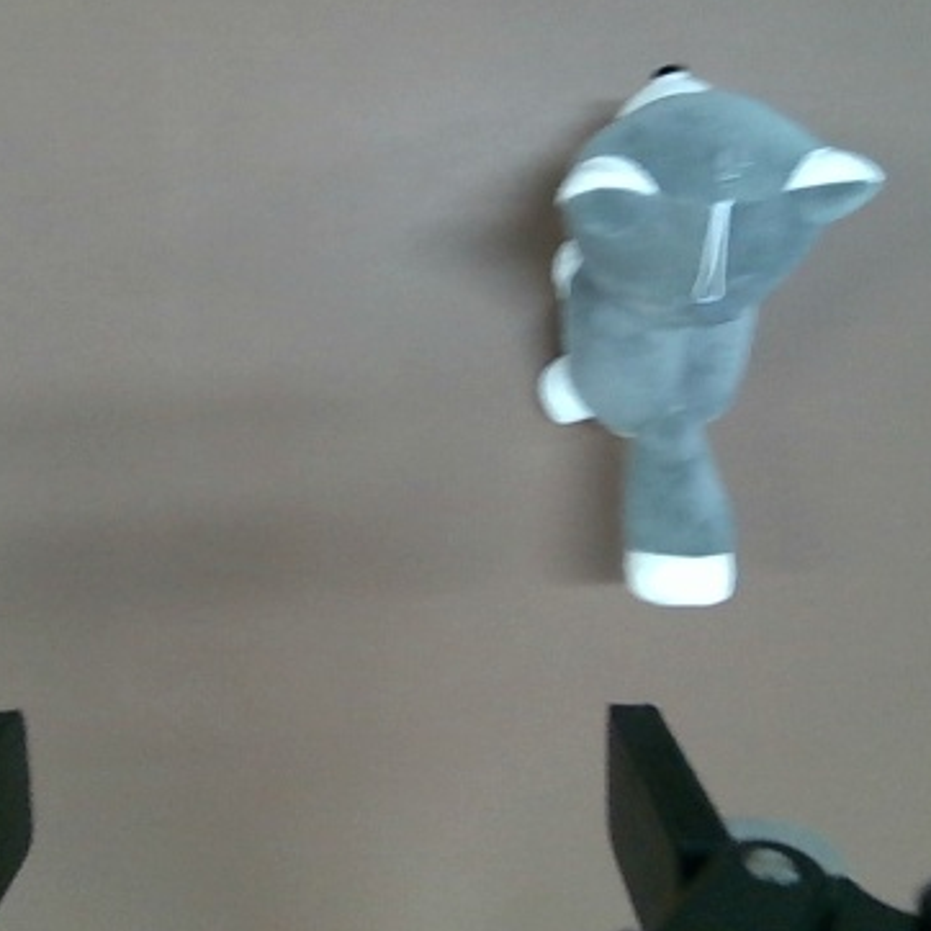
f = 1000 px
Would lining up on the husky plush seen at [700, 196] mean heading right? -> Yes
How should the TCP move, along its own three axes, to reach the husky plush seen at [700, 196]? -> Right 15.3 centimetres, up 10.0 centimetres and forward 28.6 centimetres
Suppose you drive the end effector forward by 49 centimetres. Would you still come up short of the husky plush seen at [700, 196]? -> No
